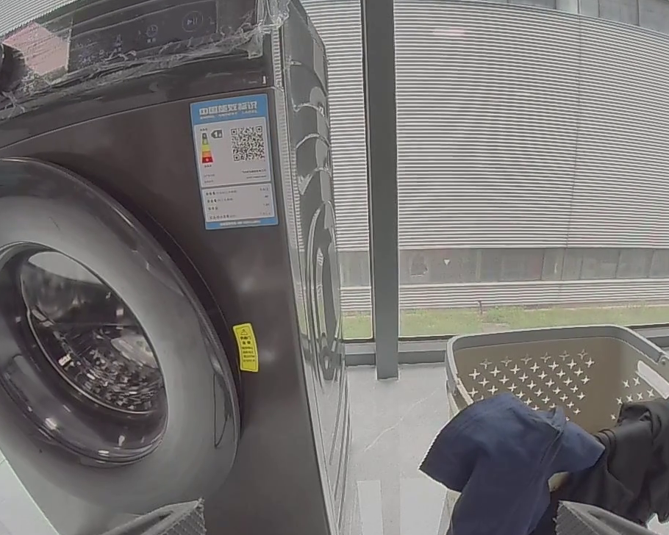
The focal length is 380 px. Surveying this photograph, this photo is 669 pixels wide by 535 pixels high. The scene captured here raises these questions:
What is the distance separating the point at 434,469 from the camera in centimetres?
46.8

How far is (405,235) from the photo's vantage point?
1134 millimetres

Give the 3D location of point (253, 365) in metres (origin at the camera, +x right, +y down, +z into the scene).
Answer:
(-0.083, 0.098, 0.380)

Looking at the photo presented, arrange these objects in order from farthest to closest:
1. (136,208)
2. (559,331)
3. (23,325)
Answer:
(559,331) > (23,325) > (136,208)

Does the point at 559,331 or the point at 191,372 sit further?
the point at 559,331

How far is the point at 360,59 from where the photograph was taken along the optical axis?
3.038 ft

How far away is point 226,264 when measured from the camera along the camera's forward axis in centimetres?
34.8

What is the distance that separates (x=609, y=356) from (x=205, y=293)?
2.299ft

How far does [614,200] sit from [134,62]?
1306 mm

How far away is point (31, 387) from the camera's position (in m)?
0.458

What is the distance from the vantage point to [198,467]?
1.260 feet

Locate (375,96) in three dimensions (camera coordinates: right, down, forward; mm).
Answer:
(91, -406, 875)

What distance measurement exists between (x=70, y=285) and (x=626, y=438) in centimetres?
73.0

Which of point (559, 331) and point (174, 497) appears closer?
point (174, 497)

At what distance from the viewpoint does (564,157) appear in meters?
1.025

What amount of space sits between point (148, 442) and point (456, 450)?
0.384 metres

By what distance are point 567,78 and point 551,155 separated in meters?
0.237

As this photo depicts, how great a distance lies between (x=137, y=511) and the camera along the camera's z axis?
443 mm

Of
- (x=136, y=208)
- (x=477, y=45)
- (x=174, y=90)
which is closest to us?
(x=174, y=90)

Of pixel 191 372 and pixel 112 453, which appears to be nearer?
pixel 191 372

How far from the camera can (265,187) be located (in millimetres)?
323

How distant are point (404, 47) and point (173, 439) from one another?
3.448ft

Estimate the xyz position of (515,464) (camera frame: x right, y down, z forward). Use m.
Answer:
(0.200, 0.216, 0.361)
